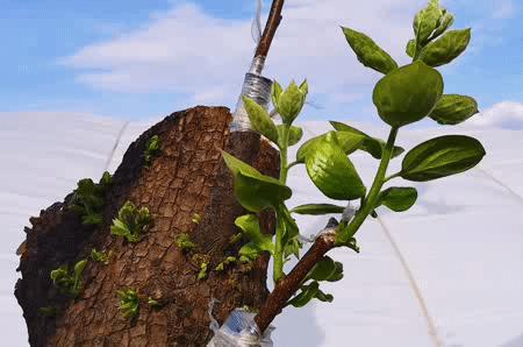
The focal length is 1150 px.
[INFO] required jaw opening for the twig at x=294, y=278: 0.7cm.
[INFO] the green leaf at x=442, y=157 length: 3.6cm.
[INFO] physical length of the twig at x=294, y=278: 5.5cm.
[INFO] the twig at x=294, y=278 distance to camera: 50.4cm.
